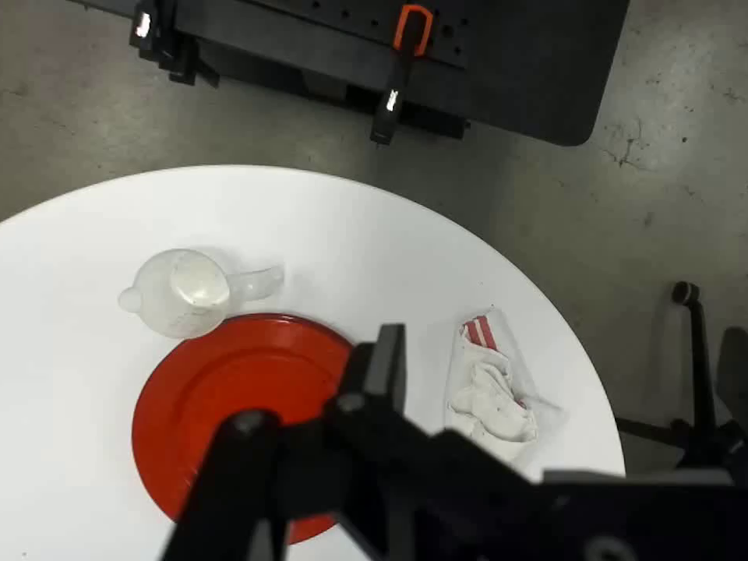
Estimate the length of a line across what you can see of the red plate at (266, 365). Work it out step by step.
True size ≈ 24.1 cm
Edge pixels: (135, 462), (322, 325)
Size in the image = √((322 − 135)² + (462 − 325)²) = 232 px
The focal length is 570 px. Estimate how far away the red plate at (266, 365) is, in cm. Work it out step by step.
Depth = focal length × true size ÷ size in the image = 570 × 24.1 ÷ 232 = 59.2 cm
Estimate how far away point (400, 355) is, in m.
0.145
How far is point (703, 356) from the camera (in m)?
1.366
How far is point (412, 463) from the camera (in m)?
0.090
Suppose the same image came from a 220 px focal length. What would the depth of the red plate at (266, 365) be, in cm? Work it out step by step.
Depth = focal length × true size ÷ size in the image = 220 × 24.1 ÷ 232 = 22.9 cm
